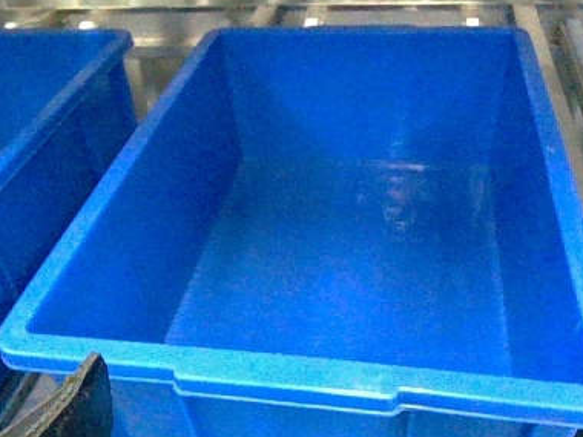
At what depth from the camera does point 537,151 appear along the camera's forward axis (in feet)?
1.721

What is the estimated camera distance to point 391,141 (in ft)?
2.555

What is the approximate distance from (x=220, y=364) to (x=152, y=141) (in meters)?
0.277

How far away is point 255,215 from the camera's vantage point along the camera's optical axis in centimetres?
72.1

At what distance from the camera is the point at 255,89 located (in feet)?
2.523

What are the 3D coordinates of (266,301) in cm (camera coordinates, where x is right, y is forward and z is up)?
(-2.5, 60.1, -8.2)

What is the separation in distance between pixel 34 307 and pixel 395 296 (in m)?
0.333

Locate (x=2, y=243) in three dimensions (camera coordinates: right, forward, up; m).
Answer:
(-0.239, 0.510, -0.021)

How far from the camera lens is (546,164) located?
0.486 m

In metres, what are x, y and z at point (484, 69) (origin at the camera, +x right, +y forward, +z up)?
(0.223, 0.709, 0.172)

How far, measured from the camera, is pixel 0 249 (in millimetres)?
508

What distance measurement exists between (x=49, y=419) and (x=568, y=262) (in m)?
0.371

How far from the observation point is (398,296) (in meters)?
0.592

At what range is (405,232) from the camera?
2.206 ft

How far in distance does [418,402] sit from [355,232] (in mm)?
376

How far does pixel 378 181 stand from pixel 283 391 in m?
0.479

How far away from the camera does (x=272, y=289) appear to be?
0.613m

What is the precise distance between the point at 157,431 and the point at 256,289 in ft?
0.750
